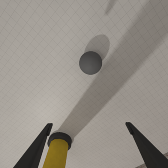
Input: How far from the ball at x=90, y=63 is the spot at x=99, y=10?
Output: 12.4 centimeters.
Input: Quick sanity check: the ball at x=90, y=63 more than 30 centimeters out from the camera? Yes or no?
Output: No.
Input: i need the depth for the spot at x=88, y=4
Output: 22.9 centimeters.
Input: What's the range from the camera to the spot at x=99, y=10?
Output: 23.3 centimeters.
Input: Need the closer of the spot at x=99, y=165 and the spot at x=42, y=95 to the camera.
Output: The spot at x=42, y=95.
Input: What's the camera's distance to the spot at x=3, y=148?
Output: 42.0 centimeters.
Input: What's the depth of the spot at x=99, y=95 in this frame?
Output: 31.9 centimeters.
